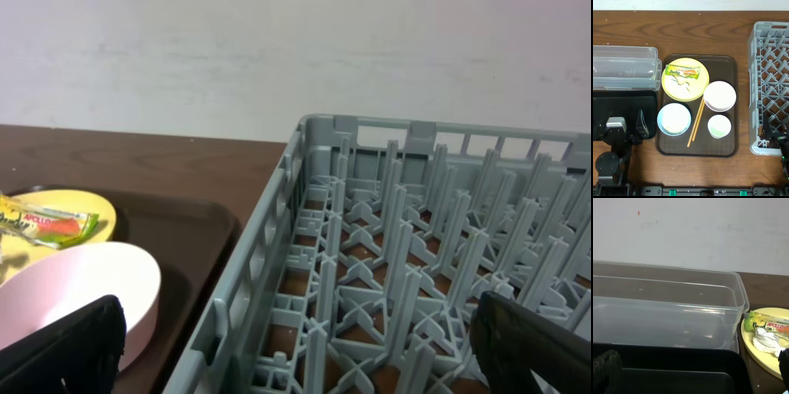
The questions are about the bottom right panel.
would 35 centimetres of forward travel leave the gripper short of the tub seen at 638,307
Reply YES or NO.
NO
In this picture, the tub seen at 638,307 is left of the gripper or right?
left
